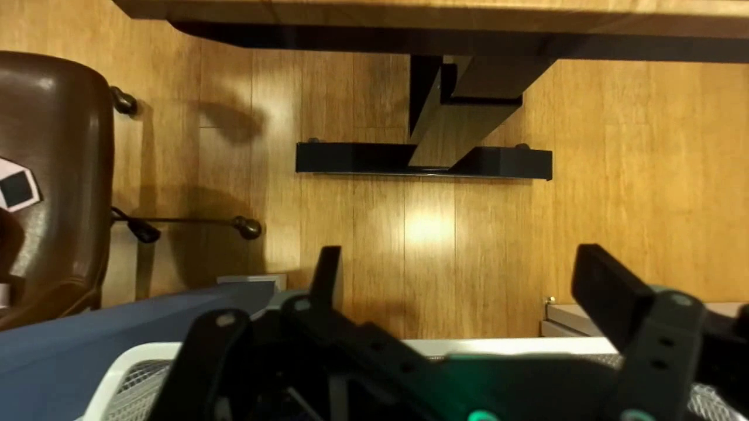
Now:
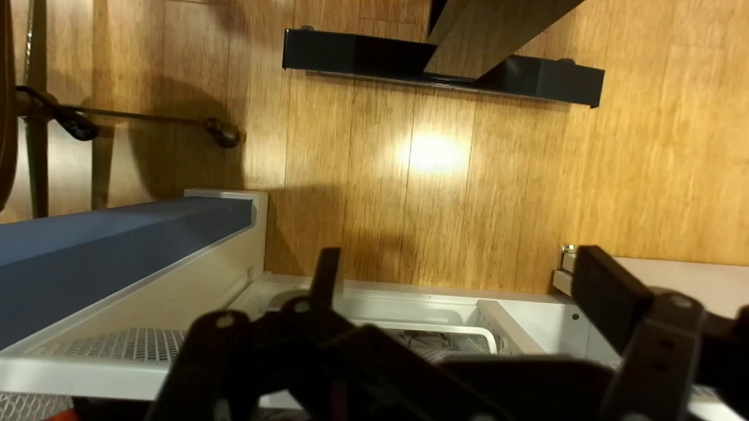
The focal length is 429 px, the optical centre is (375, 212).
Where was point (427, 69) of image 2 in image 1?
[411, 163]
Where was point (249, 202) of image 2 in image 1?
[272, 283]
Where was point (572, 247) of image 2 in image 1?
[553, 298]
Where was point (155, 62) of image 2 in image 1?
[191, 176]
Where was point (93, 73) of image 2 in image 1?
[141, 189]
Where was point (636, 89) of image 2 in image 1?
[584, 162]
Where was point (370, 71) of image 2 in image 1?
[365, 168]
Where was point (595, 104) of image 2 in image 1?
[550, 177]
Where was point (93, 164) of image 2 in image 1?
[138, 263]
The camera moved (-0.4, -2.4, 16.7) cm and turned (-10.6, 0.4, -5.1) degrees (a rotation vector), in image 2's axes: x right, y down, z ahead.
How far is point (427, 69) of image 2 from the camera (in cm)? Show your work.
In image 1: (411, 163)
Lens distortion: small
With the camera's turn undone = (411, 163) rotated by (10.6, -0.4, 5.1) degrees = (417, 84)
Shift in y = 84 - 69 = 15 px
Pixels from centre = 84 - 212 = -128 px
Depth = (focal length * move down - pixels from centre * move ahead) / shift = (429 * (-2.4) - (-128) * 16.7) / 15 = (-1029.6 - (-2137.6)) / 15 = 1108 / 15 = 73.9 cm
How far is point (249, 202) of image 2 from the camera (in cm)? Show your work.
In image 1: (272, 283)
Lens distortion: small
With the camera's turn undone = (272, 283) rotated by (10.6, -0.4, 5.1) degrees = (268, 194)
Shift in x = 268 - 249 = 19 px
Pixels from centre = 268 - 375 = -107 px
Depth = (focal length * move right - pixels from centre * move ahead) / shift = (429 * (-0.4) - (-107) * 16.7) / 19 = (-171.6 - (-1786.9)) / 19 = 1615.3 / 19 = 85.0 cm
